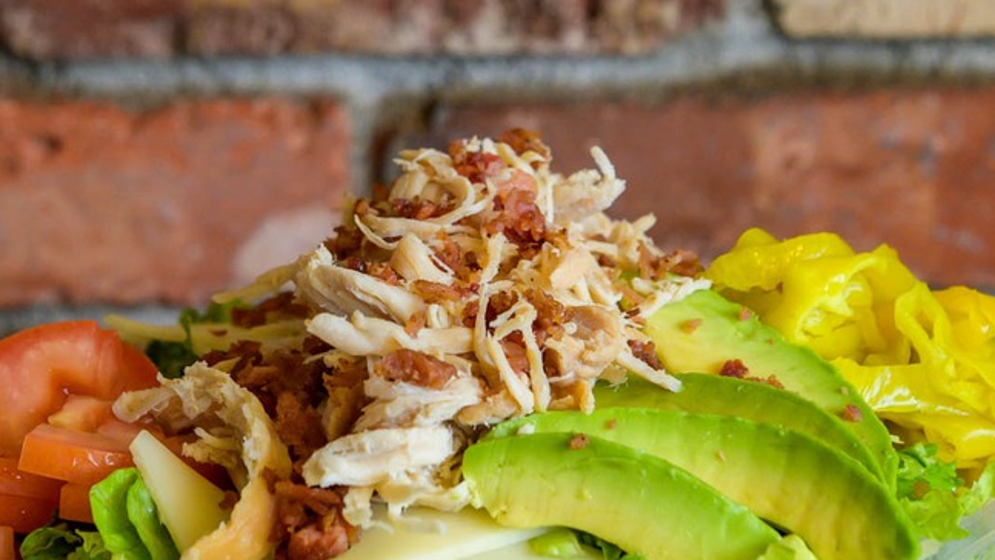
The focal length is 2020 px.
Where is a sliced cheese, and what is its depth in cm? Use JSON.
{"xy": [414, 546], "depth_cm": 38.1}
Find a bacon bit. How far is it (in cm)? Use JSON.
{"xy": [308, 528], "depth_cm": 38.3}
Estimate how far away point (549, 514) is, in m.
0.390
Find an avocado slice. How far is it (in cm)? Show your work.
Pixel: (762, 479)
Endpoints: (503, 423), (918, 540)
Span in pixels = √((918 - 503)² + (540 - 423)²) = 431 px
Physical span ≈ 8.4 cm
Distance from the camera = focal length · physical span / span in pixels = 2020 · 8.4 / 431 = 39.4 cm
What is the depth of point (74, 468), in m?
0.411
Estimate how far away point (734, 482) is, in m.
0.396
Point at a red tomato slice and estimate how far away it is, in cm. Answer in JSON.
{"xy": [26, 388], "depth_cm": 44.4}
